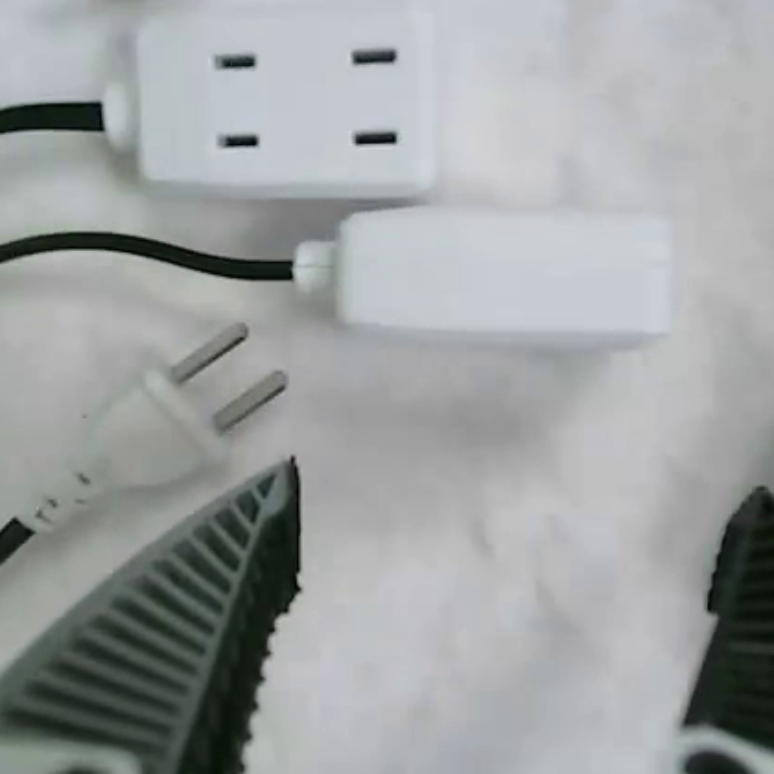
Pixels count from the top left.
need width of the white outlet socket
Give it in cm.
Approx. 2.7 cm.
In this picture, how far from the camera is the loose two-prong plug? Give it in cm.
Approx. 13.6 cm.
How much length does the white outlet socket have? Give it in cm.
Approx. 4.4 cm.
